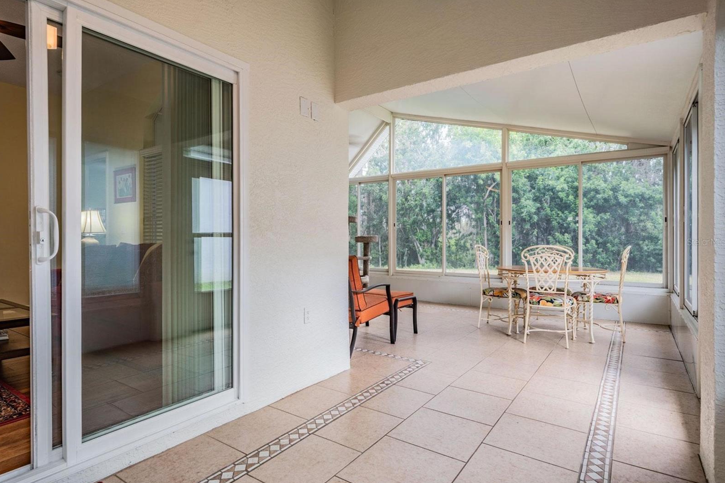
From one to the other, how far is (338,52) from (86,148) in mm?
1972

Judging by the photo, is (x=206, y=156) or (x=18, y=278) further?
(x=18, y=278)

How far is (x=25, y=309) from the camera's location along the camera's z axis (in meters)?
2.50

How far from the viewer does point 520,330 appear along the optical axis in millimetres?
4812

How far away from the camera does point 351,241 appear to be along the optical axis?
24.6 feet

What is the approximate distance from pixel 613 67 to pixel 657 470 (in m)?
2.96

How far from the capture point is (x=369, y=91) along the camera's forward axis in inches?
114

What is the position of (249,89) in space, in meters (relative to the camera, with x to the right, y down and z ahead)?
(-0.69, -0.93, 2.42)

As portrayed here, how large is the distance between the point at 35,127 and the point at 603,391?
11.7 feet

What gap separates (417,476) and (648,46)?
3167mm

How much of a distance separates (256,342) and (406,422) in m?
1.03

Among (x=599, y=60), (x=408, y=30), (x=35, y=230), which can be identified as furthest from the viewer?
(x=599, y=60)

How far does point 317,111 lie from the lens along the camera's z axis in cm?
293

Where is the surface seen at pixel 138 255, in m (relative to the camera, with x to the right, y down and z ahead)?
(-1.08, 0.07, 1.91)

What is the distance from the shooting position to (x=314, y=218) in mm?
2925

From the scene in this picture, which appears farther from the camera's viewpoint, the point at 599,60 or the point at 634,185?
the point at 634,185

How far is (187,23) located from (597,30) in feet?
6.93

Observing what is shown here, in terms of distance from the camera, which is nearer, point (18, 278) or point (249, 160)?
point (249, 160)

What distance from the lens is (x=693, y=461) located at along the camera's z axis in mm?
1909

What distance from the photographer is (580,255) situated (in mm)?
5495

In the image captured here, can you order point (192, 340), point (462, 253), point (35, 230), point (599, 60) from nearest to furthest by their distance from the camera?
point (35, 230)
point (192, 340)
point (599, 60)
point (462, 253)

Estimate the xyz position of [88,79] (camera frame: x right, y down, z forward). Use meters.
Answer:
(-1.20, -0.71, 1.73)

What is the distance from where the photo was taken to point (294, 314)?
109 inches
